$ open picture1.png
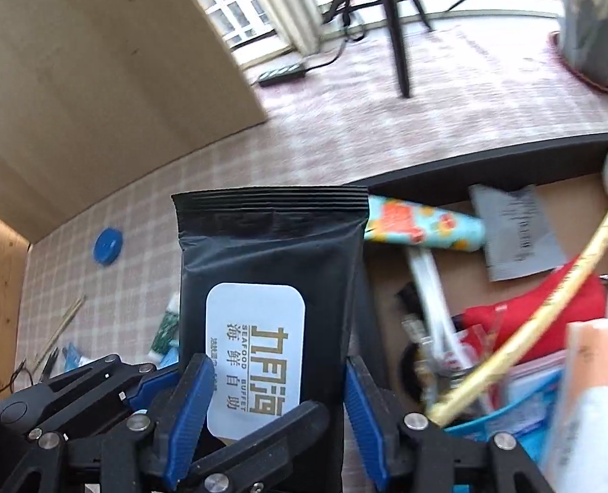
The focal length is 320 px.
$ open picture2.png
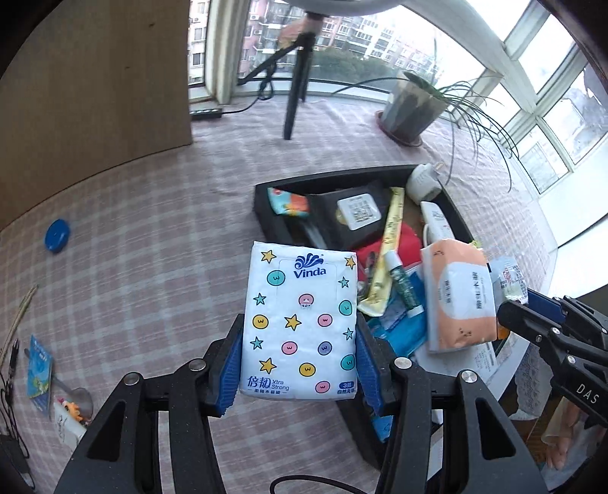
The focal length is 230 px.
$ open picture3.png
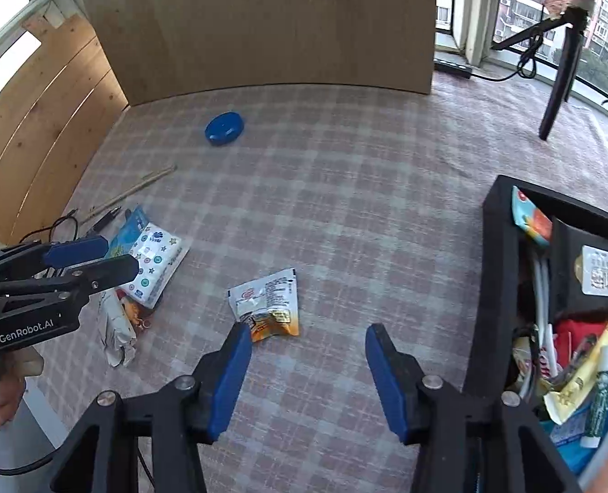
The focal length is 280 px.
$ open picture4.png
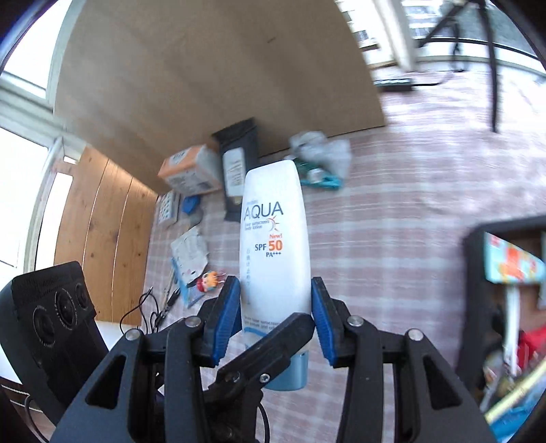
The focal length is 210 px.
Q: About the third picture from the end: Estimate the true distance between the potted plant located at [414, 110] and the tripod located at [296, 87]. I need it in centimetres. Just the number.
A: 23.8
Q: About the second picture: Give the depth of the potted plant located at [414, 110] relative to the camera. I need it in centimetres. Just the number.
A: 34.9
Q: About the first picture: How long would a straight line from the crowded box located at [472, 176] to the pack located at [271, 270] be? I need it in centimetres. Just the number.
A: 17.3
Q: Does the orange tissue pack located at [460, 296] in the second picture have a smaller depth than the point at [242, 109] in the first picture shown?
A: yes
